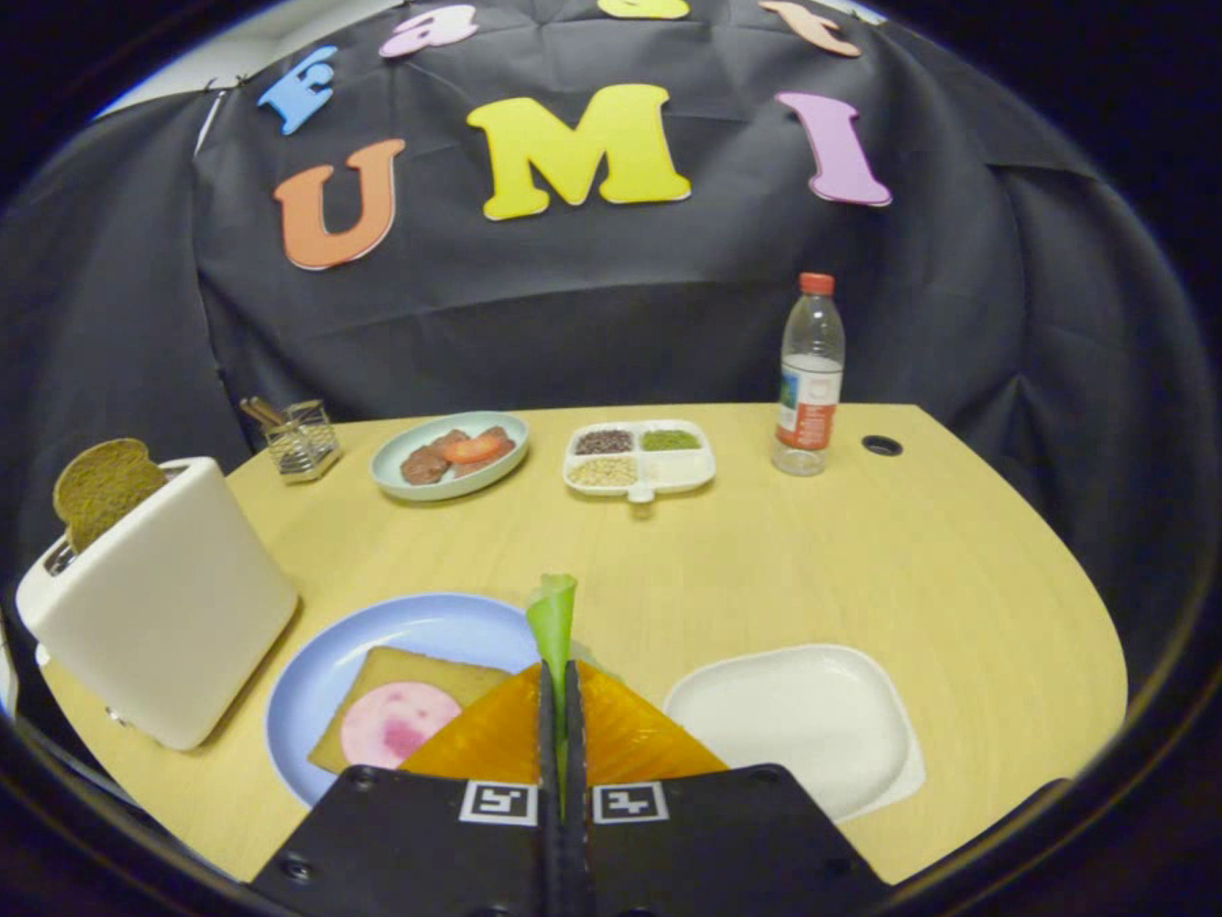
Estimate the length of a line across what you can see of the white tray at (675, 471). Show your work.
Real size ≈ 16.4 cm
Opposite edges: (562, 465), (713, 457)
Size in pixels = √((713 - 562)² + (465 - 457)²) = 151 px
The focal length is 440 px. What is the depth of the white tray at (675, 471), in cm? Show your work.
Distance from the camera = focal length × real size / size in pixels = 440 × 16.4 / 151 = 47.8 cm
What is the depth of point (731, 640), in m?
0.260
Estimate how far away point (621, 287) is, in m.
0.674
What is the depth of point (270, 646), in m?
0.258
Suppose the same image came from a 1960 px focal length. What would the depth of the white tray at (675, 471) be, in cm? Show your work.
Distance from the camera = focal length × real size / size in pixels = 1960 × 16.4 / 151 = 212.9 cm
